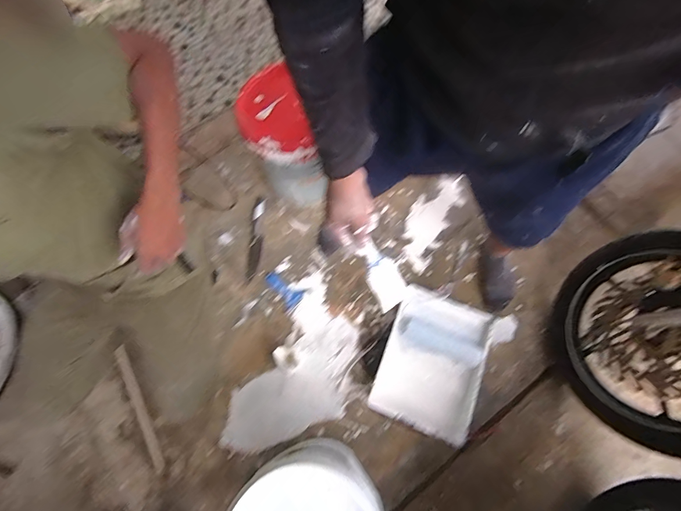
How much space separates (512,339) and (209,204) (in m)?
1.12

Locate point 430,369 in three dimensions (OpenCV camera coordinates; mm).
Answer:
(268, 338, 1091)

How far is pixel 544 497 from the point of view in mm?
981

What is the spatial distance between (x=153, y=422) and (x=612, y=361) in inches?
50.73

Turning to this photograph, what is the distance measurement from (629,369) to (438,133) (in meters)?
0.82

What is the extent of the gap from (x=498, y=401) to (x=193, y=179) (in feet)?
4.17

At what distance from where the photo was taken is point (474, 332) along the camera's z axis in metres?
1.12

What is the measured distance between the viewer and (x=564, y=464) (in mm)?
1018

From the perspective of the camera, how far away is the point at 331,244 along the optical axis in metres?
1.27

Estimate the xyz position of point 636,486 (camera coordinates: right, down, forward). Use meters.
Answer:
(0.756, 0.590, 0.934)

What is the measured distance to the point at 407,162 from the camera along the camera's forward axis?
70.7 centimetres

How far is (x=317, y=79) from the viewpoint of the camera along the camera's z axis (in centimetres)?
40.2

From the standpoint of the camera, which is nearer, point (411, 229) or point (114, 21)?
point (411, 229)

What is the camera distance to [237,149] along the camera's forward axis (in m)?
1.42

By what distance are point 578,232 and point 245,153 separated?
1246 millimetres

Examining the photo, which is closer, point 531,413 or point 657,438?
point 657,438

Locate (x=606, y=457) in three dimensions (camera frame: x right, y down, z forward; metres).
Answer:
(0.739, 0.559, 1.014)

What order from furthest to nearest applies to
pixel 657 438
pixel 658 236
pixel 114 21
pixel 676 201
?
pixel 114 21 → pixel 676 201 → pixel 658 236 → pixel 657 438

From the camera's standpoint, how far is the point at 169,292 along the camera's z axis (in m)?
0.91

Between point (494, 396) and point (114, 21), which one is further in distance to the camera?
point (114, 21)

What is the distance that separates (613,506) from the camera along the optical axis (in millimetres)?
920

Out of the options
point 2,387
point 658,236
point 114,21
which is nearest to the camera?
point 658,236

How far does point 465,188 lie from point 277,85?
731mm
